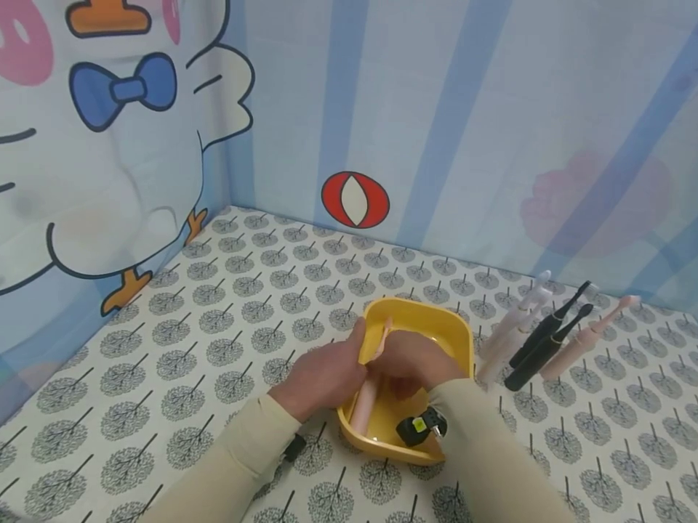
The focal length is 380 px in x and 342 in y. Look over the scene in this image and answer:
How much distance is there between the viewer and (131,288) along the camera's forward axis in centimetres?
59.1

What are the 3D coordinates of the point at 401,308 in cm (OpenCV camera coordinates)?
(8.1, 7.9, 57.1)

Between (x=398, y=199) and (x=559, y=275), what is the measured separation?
1.221 ft

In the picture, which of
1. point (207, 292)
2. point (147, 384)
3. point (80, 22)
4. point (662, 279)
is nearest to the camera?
point (80, 22)

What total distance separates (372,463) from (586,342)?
337mm

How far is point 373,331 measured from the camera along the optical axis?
1.966ft

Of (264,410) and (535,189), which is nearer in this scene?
(264,410)

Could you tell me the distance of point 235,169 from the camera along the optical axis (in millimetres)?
767

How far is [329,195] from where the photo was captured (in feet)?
2.513

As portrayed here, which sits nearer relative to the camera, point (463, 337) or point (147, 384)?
point (147, 384)

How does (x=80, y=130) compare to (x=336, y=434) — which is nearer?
(x=80, y=130)

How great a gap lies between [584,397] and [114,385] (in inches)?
25.94

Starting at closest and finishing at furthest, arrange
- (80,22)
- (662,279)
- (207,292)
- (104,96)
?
(80,22)
(104,96)
(207,292)
(662,279)

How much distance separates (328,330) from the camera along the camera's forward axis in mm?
597

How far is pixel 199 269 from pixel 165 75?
1.067ft

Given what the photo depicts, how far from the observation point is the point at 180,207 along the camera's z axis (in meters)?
0.647

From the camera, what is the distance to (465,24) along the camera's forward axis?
50.8 centimetres

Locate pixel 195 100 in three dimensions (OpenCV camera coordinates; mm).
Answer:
(-246, -286, 618)

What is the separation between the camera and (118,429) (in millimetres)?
447

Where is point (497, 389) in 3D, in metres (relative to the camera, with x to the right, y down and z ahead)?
(0.222, 0.210, 0.549)

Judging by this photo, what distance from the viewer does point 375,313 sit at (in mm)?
558

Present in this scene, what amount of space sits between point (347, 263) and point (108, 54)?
470 mm

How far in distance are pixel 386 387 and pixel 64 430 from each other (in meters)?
0.383
